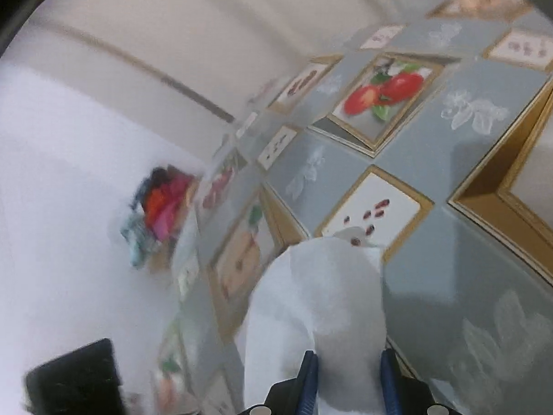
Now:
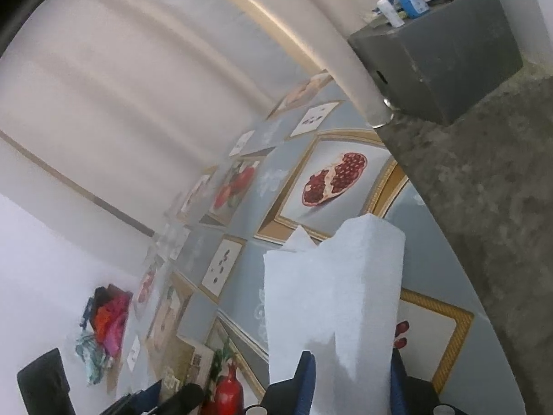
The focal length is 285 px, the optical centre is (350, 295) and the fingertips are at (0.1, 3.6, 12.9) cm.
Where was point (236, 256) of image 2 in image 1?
[408, 220]
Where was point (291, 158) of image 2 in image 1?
[511, 93]
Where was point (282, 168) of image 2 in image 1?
[493, 101]
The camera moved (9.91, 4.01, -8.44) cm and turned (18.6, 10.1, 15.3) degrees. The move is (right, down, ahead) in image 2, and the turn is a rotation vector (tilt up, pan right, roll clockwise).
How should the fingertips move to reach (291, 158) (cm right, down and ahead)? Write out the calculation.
Match in image 1: (511, 93)
Lens distortion: too large to triangulate
Depth by eye ≈ 25.2 cm
Right of the camera ≈ -5.8 cm
Down from the camera ≈ -13.4 cm
Offset = (right, down, depth) − fingertips = (-5.8, -13.4, 25.2) − (0.1, 3.6, 12.9) = (-5.9, -17.0, 12.3) cm
Between the fingers? no
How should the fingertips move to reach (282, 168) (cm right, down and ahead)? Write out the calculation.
Match in image 1: (493, 101)
Lens distortion: too large to triangulate
Depth by eye ≈ 25.2 cm
Right of the camera ≈ -6.6 cm
Down from the camera ≈ -12.3 cm
Offset = (right, down, depth) − fingertips = (-6.6, -12.3, 25.2) − (0.1, 3.6, 12.9) = (-6.7, -15.9, 12.3) cm
Between the fingers? no
